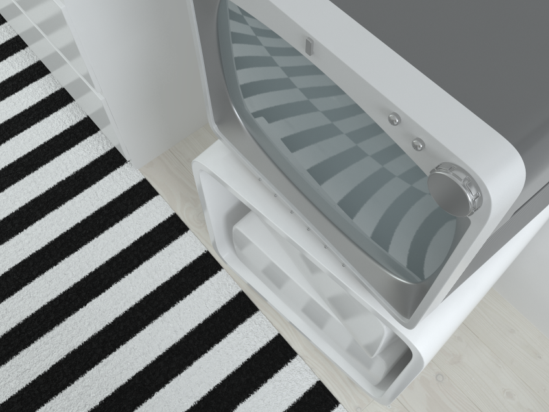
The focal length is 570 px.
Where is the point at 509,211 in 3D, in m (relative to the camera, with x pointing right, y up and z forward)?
(0.21, -0.01, 0.50)

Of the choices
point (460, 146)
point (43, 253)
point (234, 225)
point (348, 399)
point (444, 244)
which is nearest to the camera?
point (460, 146)

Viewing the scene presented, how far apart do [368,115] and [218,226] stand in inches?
24.6

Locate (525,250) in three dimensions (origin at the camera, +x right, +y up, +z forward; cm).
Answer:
(48, -9, 110)

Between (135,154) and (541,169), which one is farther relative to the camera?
(135,154)

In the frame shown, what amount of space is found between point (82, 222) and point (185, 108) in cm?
37

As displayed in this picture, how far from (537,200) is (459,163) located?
0.74ft

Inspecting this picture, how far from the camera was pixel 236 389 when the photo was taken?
3.84 ft

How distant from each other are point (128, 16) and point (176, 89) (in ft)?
0.85

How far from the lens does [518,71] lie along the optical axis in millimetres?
467

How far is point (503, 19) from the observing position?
0.50 m

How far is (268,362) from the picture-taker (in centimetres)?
120

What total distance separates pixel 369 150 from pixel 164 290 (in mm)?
827

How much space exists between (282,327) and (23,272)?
0.61 meters

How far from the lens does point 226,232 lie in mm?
1162

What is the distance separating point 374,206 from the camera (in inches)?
24.2

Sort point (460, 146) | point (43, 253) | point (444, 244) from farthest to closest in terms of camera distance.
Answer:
point (43, 253) → point (444, 244) → point (460, 146)

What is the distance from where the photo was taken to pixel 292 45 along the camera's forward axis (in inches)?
20.7

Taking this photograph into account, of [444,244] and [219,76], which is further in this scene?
[219,76]

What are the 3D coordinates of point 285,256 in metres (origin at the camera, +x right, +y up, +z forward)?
(0.02, -0.09, 1.02)

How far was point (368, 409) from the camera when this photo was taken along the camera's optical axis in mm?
1154

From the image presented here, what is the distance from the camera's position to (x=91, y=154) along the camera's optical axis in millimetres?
1454

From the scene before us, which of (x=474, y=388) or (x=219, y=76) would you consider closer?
(x=219, y=76)
